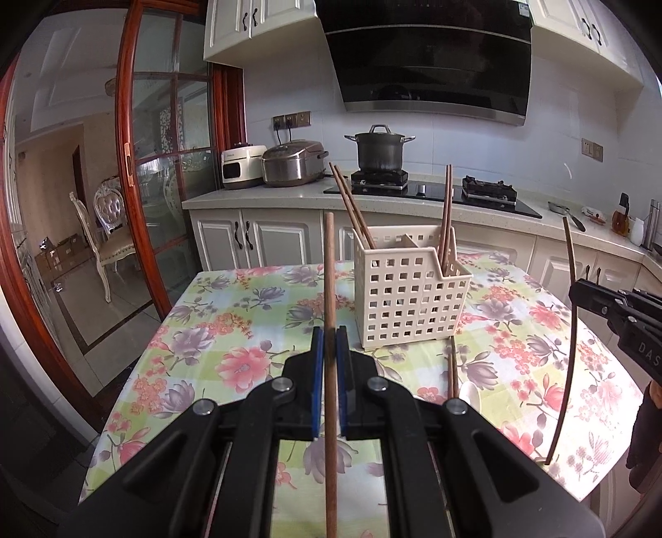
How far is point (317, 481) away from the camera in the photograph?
7.08 inches

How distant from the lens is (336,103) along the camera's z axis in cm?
119.0

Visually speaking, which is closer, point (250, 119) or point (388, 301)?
point (388, 301)

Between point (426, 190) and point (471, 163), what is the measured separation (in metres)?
0.503

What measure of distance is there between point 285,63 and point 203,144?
72.9 centimetres

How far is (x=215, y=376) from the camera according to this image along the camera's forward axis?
0.982ft

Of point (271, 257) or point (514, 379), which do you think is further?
point (271, 257)

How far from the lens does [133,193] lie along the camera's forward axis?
93.2 cm

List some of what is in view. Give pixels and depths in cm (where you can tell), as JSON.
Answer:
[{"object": "glass door", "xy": [166, 166]}, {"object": "table", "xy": [232, 331], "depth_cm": 38.4}, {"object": "counter", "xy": [265, 197], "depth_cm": 94.1}, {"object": "hob", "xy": [431, 192], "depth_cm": 83.4}, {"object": "cream perforated utensil basket", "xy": [408, 298], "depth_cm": 30.1}, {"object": "white appliance", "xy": [242, 166], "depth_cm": 117.5}]

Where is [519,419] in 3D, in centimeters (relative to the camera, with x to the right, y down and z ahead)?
(22.4, 17.4, 20.0)

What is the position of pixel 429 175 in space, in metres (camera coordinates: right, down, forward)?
(0.519, -0.505, 1.189)

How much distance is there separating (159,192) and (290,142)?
0.773m

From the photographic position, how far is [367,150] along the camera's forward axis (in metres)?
0.932

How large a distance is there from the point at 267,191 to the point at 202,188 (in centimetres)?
68.4

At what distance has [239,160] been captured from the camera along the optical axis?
1.164 meters

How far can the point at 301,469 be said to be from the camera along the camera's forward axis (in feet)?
0.630

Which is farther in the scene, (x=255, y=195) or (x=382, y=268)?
(x=255, y=195)

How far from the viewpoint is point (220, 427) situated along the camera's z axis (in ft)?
0.196
